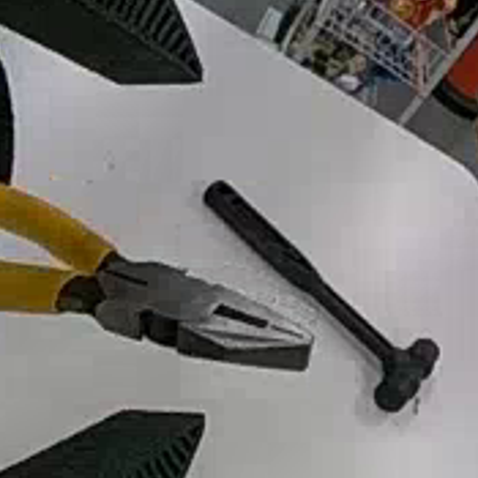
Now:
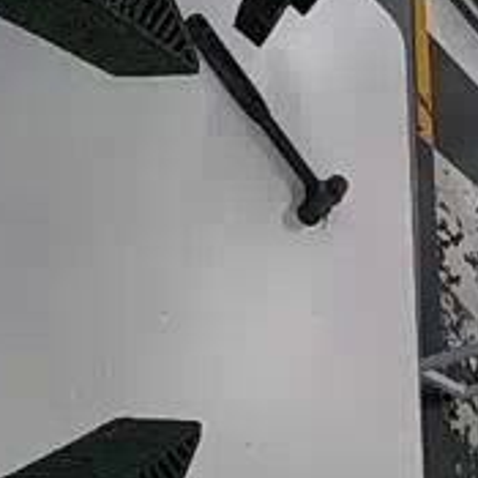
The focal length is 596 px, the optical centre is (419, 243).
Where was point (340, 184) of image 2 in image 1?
[428, 349]
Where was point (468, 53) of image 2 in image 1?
out of view
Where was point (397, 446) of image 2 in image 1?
out of view
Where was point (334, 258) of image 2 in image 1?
[437, 452]
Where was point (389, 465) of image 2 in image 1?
out of view
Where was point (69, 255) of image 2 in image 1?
out of view
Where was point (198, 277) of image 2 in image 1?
out of view
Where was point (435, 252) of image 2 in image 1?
out of view
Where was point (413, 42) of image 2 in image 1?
out of view
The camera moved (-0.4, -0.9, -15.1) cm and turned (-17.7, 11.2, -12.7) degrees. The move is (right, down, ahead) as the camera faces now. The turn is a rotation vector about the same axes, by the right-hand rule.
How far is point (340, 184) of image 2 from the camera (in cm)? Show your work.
Match in image 1: (428, 349)
Lens distortion: small
With the camera's turn undone = (428, 349) rotated by (17.7, -11.2, 12.7) degrees = (307, 151)
Shift in x = 307 - 340 = -33 px
Pixels from centre = 307 - 419 = -112 px
Depth = (focal length * move right - pixels from centre * move ahead) / shift = (596 * (-0.4) - (-112) * (-15.1)) / (-33) = (-238.4 - 1691.2) / (-33) = -1929.6 / (-33) = 58.5 cm
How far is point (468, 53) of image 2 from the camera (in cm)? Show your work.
Match in image 1: out of view, so can't triangulate
Estimated depth: about 342.6 cm
